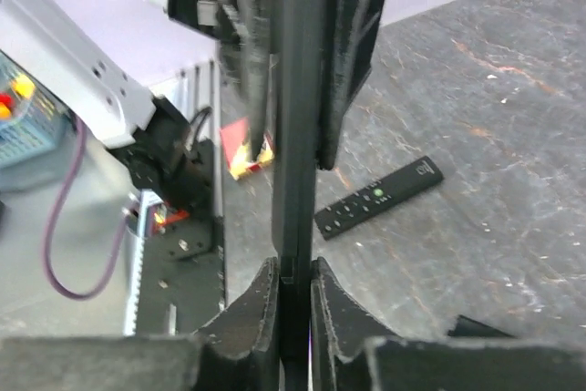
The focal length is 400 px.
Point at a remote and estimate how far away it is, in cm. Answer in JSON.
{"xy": [419, 175], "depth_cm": 44.5}
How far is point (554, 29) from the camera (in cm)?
51.6
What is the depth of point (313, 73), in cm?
9.7
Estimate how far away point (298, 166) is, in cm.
10.5
